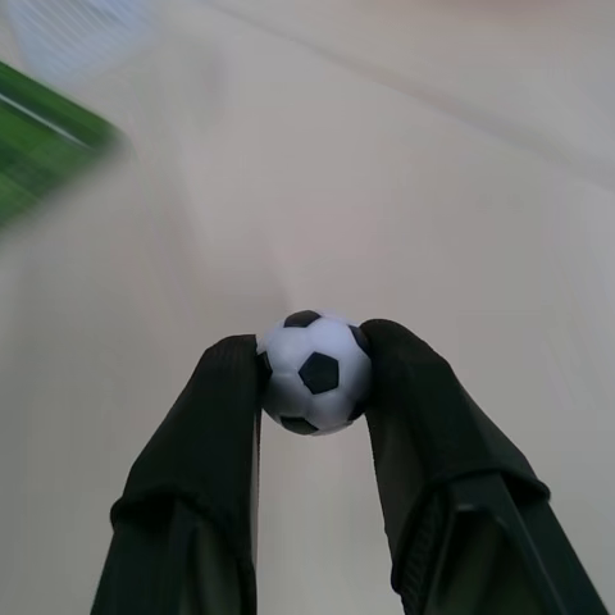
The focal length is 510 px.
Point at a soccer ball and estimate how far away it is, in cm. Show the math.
Location: (314, 372)
Endpoints: (309, 312), (321, 433)
Apparent size = √((321 - 309)² + (433 - 312)²) = 122 px
Actual size ≈ 2.1 cm
Distance = focal length · actual size / apparent size = 510 · 2.1 / 122 = 8.8 cm
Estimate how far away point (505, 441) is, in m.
0.07
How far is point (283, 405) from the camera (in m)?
0.09
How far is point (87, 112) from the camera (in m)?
0.21
